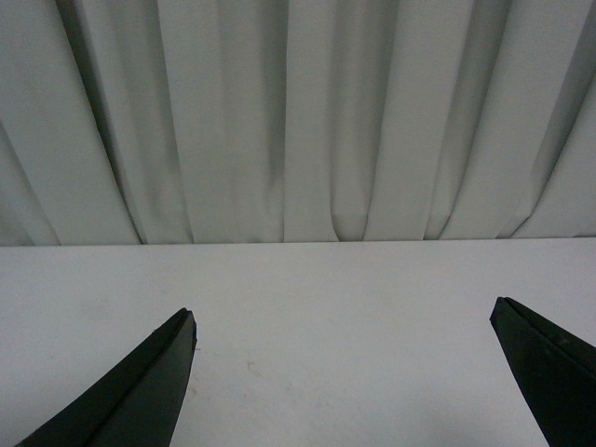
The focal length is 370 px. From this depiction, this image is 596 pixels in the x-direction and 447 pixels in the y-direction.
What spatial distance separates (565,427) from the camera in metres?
0.07

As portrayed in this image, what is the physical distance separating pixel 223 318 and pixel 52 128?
1.068 ft

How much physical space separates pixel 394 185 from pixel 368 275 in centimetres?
13.4

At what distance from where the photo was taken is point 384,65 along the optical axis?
446 mm

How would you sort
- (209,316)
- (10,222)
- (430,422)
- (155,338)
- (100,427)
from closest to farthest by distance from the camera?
(100,427) < (155,338) < (430,422) < (209,316) < (10,222)

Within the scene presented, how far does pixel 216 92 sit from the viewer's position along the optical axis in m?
0.44

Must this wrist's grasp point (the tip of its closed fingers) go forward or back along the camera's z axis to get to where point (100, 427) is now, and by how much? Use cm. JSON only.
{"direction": "back", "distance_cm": 3.6}

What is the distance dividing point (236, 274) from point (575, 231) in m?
0.56

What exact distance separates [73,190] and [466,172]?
558mm

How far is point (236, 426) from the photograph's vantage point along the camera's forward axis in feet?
1.12

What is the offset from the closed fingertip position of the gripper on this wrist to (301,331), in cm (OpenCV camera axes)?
(-0.4, 10.2, 34.4)

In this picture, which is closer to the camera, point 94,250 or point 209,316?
point 209,316

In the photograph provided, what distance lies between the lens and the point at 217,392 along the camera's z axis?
0.37 metres

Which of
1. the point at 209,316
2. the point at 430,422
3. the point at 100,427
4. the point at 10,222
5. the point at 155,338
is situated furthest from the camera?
the point at 10,222

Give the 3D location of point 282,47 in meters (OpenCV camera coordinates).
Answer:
(-0.018, -0.211, 0.431)

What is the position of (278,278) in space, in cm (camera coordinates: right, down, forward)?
(-2.8, 7.3, 53.2)

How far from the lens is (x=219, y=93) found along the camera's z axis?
1.445 ft

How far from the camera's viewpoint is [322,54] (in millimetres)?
408

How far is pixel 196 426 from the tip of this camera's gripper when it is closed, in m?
0.31

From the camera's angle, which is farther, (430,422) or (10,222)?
(10,222)

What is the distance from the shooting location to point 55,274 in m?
0.54

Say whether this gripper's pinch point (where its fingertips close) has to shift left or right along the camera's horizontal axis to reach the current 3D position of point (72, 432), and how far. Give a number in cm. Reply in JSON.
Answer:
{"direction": "left", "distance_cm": 4.7}

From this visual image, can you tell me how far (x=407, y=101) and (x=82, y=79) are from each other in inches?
15.80

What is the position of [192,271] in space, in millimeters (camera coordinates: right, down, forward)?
(-157, 64, 548)

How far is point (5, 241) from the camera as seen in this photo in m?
0.60

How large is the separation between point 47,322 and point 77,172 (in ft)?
0.66
